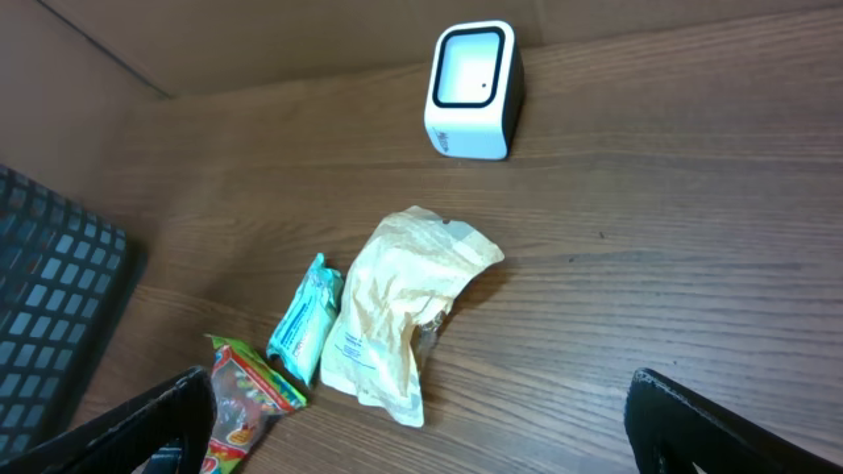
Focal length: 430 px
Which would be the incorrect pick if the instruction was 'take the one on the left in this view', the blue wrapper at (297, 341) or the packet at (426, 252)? The packet
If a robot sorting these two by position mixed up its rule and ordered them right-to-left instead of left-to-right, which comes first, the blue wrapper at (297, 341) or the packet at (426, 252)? The packet
